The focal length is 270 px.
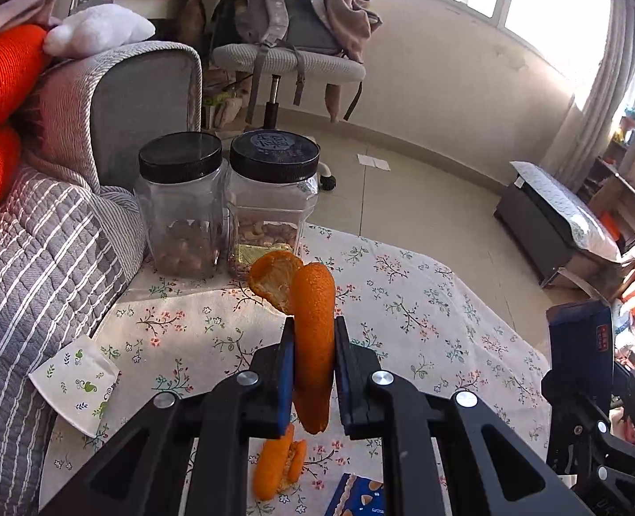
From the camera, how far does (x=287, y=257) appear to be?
149mm

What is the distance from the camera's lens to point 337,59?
2.167ft

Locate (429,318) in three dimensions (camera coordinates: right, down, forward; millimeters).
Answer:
(152, 82, 343)

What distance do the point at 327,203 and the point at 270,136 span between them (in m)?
0.709

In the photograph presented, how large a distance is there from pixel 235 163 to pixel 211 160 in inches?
0.97

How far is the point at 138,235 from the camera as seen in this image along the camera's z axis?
0.277 m

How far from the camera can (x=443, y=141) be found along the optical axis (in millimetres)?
1468

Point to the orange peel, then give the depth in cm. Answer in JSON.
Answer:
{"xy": [314, 348], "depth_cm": 9.6}

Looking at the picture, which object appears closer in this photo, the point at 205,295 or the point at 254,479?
the point at 254,479

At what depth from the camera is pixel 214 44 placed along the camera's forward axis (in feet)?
2.398

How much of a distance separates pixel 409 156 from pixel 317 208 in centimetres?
96.5

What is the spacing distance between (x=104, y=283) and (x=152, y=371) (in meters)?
0.113

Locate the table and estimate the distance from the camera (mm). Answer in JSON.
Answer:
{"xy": [431, 286], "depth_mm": 388}

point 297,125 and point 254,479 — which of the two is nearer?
point 254,479

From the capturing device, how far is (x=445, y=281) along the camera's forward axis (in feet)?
1.331

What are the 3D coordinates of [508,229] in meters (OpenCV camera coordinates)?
(1.035, -0.156, 1.213)

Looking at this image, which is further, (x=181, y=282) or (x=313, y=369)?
(x=181, y=282)

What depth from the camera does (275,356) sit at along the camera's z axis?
0.089 metres

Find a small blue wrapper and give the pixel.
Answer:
(358, 505)

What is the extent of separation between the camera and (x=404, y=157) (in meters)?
1.519
